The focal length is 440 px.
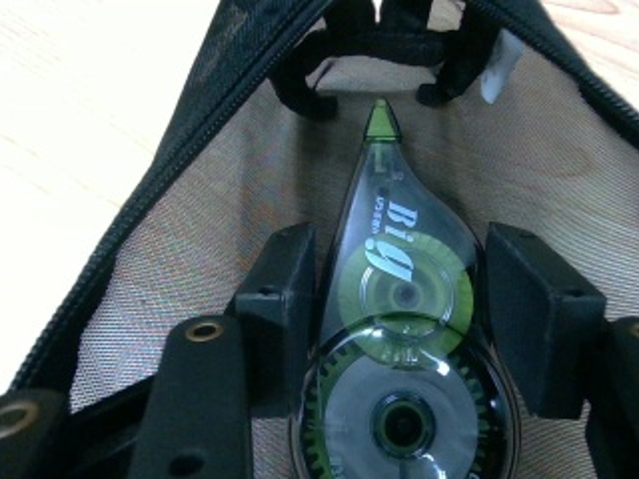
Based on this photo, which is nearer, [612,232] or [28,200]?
[612,232]

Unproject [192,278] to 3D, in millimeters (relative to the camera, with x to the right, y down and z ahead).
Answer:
(-41, 13, 146)

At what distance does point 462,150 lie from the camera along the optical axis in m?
0.146

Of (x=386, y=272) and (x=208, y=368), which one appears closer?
(x=208, y=368)

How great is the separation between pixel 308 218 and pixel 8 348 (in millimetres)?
105

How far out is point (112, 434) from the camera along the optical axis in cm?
6.7

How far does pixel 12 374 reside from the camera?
0.145 meters

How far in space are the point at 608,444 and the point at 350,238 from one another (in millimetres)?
57

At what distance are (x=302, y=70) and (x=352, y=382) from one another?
0.097 metres

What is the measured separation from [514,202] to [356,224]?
0.074 m

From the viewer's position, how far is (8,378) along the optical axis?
14.5cm

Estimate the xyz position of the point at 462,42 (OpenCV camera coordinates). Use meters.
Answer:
(0.041, -0.057, 0.122)

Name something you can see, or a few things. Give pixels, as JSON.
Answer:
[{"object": "black mesh pouch", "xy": [164, 260]}, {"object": "clear correction tape dispenser", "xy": [398, 300]}]

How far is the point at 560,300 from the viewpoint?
0.220ft

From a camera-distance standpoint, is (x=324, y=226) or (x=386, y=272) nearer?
(x=386, y=272)

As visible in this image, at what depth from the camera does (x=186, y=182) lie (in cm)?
15.5

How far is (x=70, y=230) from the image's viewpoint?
155 mm

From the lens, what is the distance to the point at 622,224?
5.28 inches
